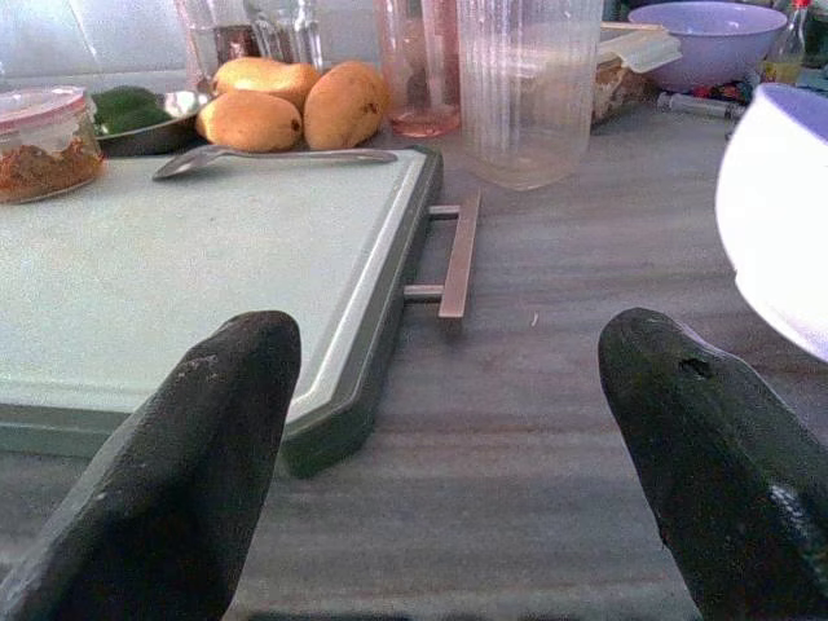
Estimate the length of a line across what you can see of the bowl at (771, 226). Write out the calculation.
Physical size ≈ 7.7 cm
Opposite edges: (771, 84), (771, 325)
Size in pixels = 325 − 84 = 241 px
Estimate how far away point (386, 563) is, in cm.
15.1
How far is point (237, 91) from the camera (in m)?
0.434
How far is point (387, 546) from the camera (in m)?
0.155
